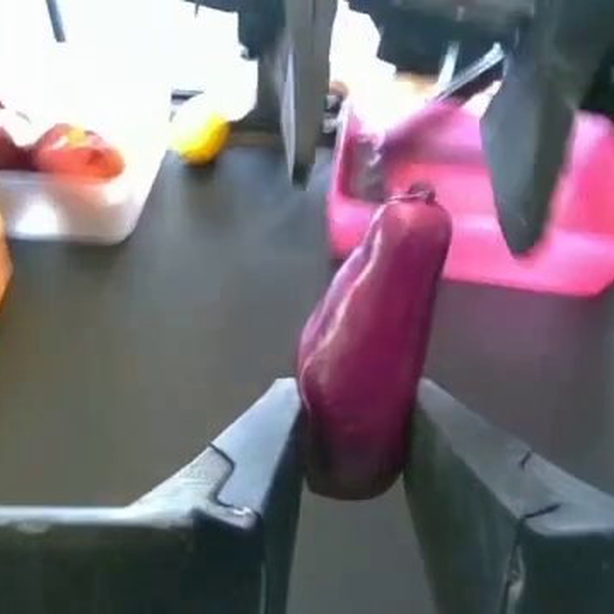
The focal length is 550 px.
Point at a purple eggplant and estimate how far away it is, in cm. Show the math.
Pixel: (362, 348)
Opposite edges: (331, 497), (393, 201)
Size in pixels = sqrt((393 - 331)^2 + (497 - 201)^2) = 302 px
True size ≈ 5.4 cm
Distance from the camera = focal length * true size / size in pixels = 550 * 5.4 / 302 = 9.8 cm
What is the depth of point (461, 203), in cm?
54.8
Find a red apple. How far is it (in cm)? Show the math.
Pixel: (74, 154)
Opposite edges: (35, 146), (121, 155)
Size in pixels = sqrt((121 - 35)^2 + (155 - 146)^2) = 86 px
True size ≈ 7.0 cm
Distance from the camera = focal length * true size / size in pixels = 550 * 7.0 / 86 = 44.8 cm
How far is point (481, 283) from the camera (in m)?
0.485
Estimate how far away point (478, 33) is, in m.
0.169
